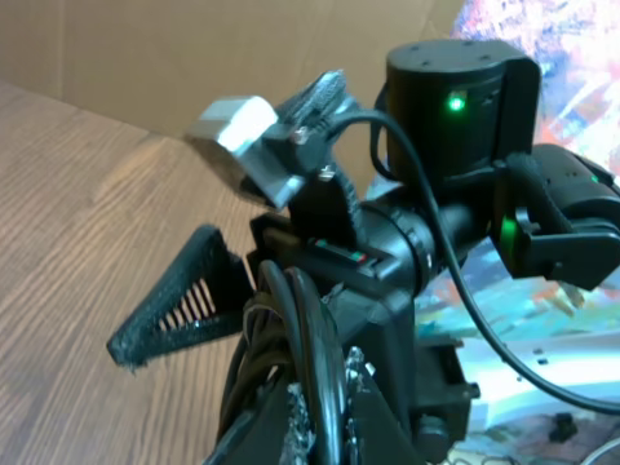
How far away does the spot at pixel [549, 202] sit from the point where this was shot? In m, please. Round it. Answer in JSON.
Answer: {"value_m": 0.20}
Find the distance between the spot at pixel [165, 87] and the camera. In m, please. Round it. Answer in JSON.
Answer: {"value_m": 0.76}
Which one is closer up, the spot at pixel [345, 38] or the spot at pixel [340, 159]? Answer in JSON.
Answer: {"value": "spot at pixel [345, 38]"}
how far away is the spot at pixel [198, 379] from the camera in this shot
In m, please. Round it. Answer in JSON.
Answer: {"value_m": 0.44}
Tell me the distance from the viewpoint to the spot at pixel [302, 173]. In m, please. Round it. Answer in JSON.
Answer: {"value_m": 0.16}
